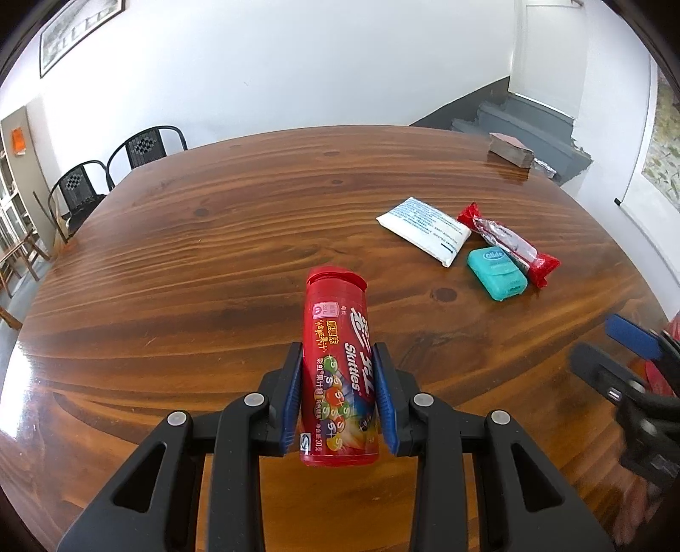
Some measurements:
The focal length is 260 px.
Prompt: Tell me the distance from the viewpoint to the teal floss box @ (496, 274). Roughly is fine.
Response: About 18 centimetres.

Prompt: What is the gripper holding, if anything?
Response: It is holding a red Skittles bottle between its two jaws.

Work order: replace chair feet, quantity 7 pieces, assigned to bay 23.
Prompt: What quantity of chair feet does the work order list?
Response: The work order lists 7 pieces.

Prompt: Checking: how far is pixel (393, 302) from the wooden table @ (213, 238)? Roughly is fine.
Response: About 18 centimetres.

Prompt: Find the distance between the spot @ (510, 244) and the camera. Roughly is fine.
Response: About 19 centimetres.

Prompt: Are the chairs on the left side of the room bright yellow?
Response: No, the chairs by the wall on the left are black.

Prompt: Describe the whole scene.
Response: A glossy brown wooden table fills most of the view, with a gripper in front holding a red Skittles container. Farther back on the table are a white packet, a small teal container, a red and silver wrapped item and a small box. Behind the table are black chairs, a white wall and some grey steps.

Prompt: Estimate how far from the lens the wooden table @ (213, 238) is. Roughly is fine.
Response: About 24 centimetres.

